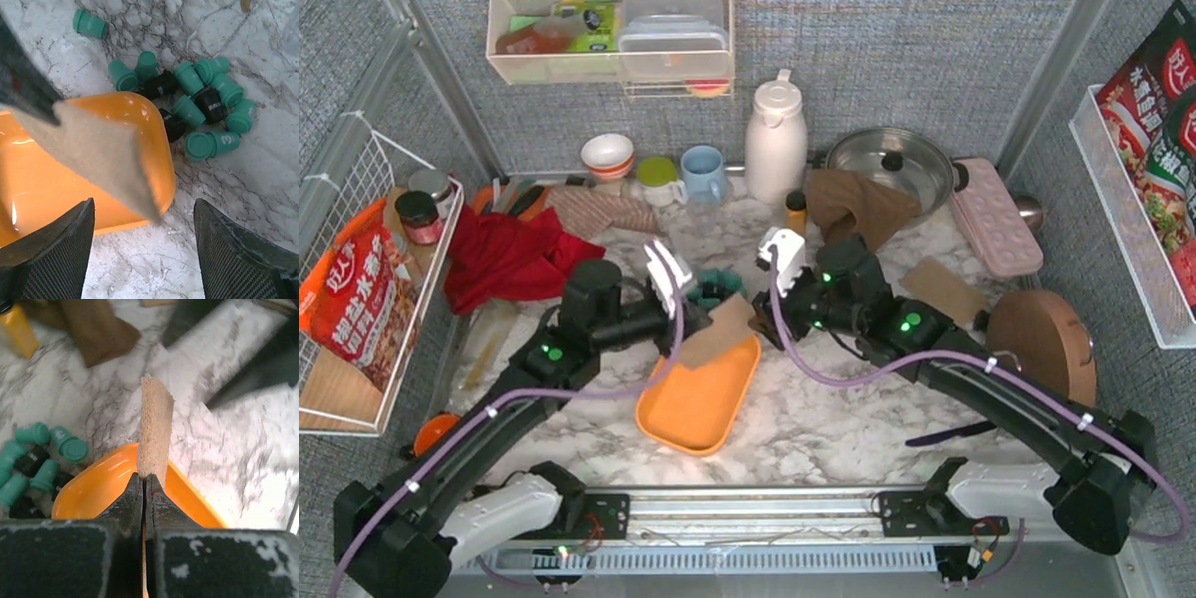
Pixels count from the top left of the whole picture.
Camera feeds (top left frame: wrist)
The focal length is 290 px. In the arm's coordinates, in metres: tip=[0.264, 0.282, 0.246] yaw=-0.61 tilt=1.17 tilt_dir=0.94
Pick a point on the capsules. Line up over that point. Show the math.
Capsules: pixel (211, 106)
Going straight down, the gripper lands at: (139, 240)
Error right in the image ≈ 0.097 m
Error up in the image ≈ 0.173 m
Image right, in the arm's axes = (cos(yaw), sin(yaw)) = (cos(-0.61), sin(-0.61)) = (0.820, -0.573)
Image up, in the arm's axes = (-sin(yaw), cos(yaw)) = (0.573, 0.820)
Move = error right × image right + error up × image up = 0.097 × (0.820, -0.573) + 0.173 × (0.573, 0.820) = (0.179, 0.086) m
Target = tip + move = (0.264, 0.282) + (0.179, 0.086) = (0.443, 0.368) m
Distance to move = √(0.179² + 0.086²) = 0.199 m
Already lined up (within 0.02 m)? 0.199 ≥ 0.02, so no
